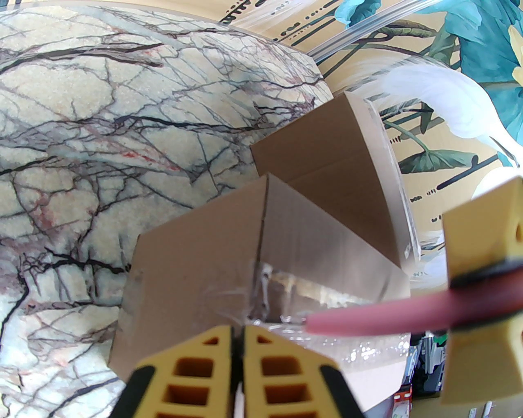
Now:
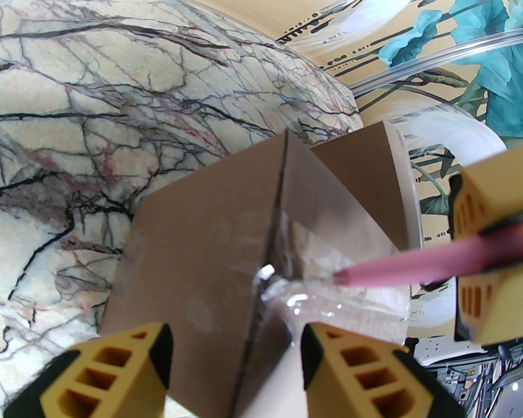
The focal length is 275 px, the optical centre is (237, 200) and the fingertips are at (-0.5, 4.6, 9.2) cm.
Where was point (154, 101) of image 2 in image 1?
[82, 131]
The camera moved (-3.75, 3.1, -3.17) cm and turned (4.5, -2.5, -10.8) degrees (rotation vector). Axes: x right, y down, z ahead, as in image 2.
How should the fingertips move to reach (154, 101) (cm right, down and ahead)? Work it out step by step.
Same point in image 1: (82, 131)
Lens distortion: too large to triangulate
Depth by eye ≈ 26.8 cm
Right of the camera ≈ -8.8 cm
Down from the camera ≈ -10.6 cm
From the fingertips = (right, down, depth) − fingertips = (-8.8, -10.6, 26.8) − (-0.5, 4.6, 9.2) = (-8.3, -15.2, 17.6) cm
Is that point where the fingertips would close? no
